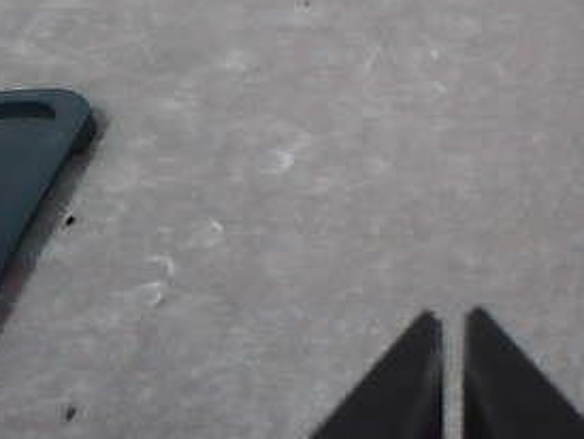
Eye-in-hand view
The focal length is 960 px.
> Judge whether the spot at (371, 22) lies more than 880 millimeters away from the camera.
No.
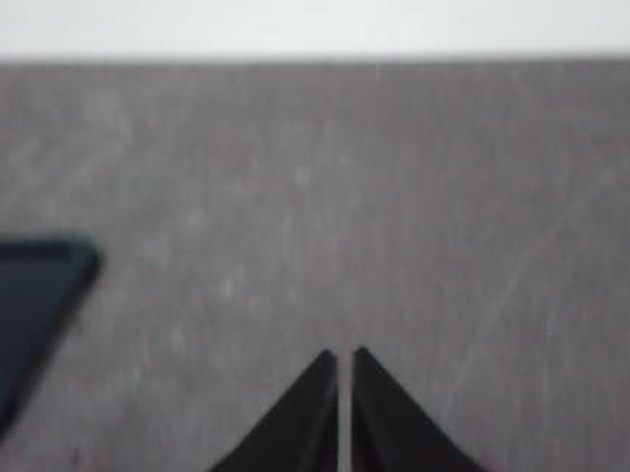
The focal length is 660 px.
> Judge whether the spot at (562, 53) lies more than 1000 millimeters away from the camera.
No.
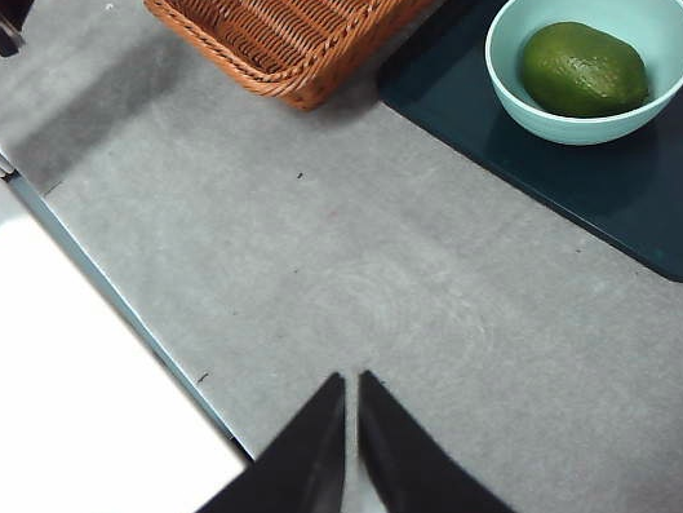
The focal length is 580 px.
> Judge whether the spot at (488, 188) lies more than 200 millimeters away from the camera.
Yes.
